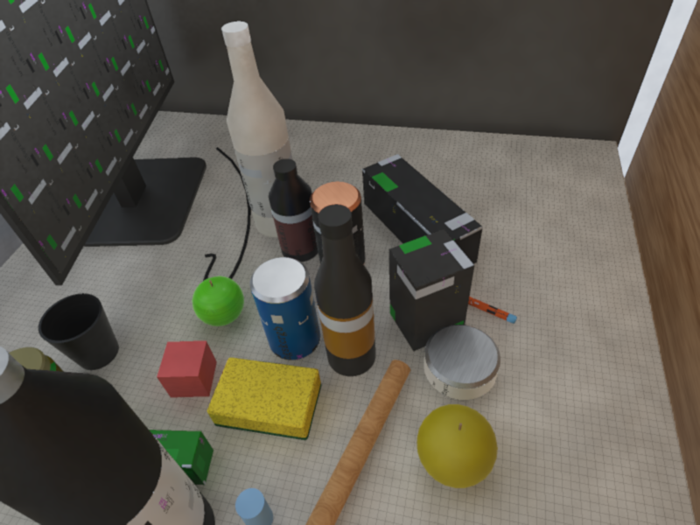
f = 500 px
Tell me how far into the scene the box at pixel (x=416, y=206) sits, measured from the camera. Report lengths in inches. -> 27.3
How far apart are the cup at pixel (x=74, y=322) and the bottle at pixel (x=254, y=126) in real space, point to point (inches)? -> 13.2
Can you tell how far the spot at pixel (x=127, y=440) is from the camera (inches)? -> 13.1
